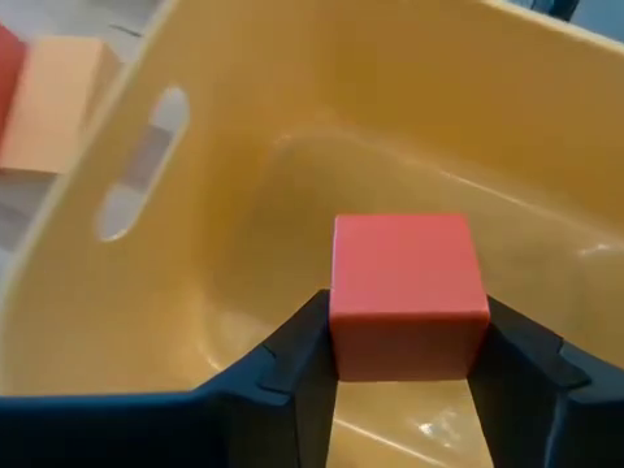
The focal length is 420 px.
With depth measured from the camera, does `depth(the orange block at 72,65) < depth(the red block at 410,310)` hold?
no
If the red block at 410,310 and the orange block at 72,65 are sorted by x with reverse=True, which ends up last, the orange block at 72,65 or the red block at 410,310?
the orange block
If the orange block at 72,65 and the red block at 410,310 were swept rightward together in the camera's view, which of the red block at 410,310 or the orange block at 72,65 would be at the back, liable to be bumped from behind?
the orange block
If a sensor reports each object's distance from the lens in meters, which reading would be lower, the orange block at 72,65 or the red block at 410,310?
the red block
